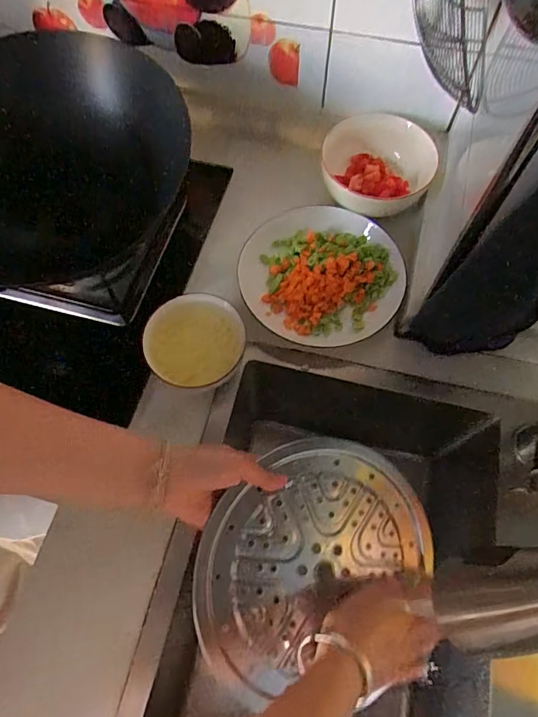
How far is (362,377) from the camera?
54.9cm

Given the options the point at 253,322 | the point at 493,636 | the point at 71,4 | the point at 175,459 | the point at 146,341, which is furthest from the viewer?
the point at 71,4

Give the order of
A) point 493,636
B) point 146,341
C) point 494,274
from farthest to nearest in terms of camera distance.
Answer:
point 146,341 > point 494,274 > point 493,636

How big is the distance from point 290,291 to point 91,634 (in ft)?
1.421

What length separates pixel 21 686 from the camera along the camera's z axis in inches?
16.82

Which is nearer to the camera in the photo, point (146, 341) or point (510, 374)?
point (146, 341)

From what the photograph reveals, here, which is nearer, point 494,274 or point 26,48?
point 494,274

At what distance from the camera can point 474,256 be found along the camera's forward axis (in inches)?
16.77

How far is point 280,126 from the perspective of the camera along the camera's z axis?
732 millimetres

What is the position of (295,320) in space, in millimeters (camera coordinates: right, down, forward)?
(33, -47, 566)

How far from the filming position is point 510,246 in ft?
1.321

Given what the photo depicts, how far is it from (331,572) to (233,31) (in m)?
0.720

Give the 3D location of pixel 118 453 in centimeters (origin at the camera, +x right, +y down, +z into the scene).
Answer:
(-11.8, 7.4, 35.4)

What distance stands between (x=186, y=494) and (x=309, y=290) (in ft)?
0.984

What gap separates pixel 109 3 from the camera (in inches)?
24.86

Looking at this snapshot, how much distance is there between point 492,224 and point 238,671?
1.456 ft

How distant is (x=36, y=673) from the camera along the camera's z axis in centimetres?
43.3

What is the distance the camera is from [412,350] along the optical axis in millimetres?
549

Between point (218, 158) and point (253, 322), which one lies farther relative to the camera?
point (218, 158)

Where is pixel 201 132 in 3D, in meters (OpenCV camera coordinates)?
(-0.115, -0.384, 0.763)

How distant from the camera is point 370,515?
0.456m

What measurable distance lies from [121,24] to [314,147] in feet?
1.079

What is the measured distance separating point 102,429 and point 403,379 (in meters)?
0.354
